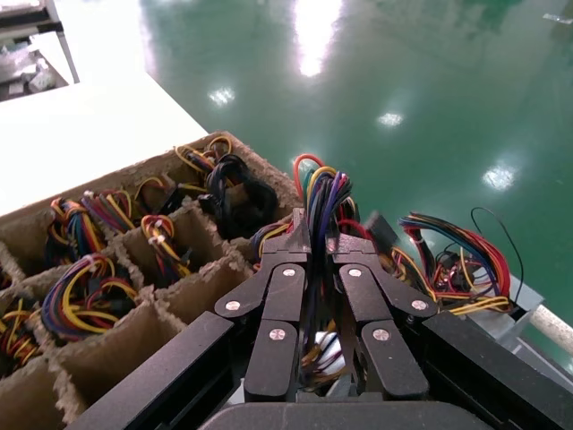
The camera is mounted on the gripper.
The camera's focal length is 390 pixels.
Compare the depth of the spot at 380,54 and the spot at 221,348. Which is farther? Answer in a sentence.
The spot at 380,54 lies farther out.
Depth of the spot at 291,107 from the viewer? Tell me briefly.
Roughly 2.23 meters.
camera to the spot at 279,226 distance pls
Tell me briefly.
About 0.41 meters from the camera.
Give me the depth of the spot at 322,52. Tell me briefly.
Approximately 2.73 meters.
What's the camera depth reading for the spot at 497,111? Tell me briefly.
2.32 meters or so.
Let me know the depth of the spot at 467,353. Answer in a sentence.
The camera is 0.08 meters from the spot at 467,353.
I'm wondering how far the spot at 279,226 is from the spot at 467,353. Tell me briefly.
About 0.33 meters apart.
